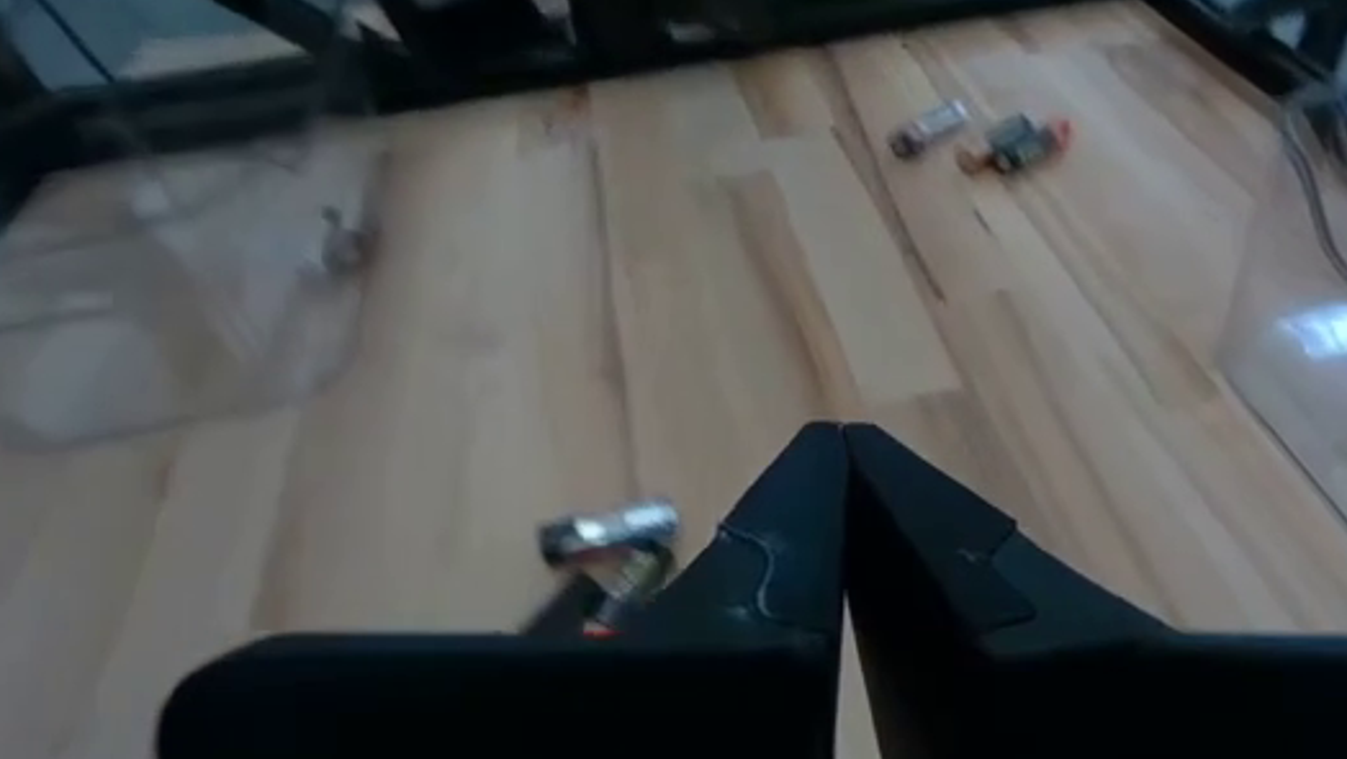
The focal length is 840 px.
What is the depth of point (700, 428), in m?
0.331
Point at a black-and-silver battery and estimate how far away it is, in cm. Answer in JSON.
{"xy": [579, 533], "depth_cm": 28.6}
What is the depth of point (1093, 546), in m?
0.282
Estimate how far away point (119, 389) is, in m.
0.369
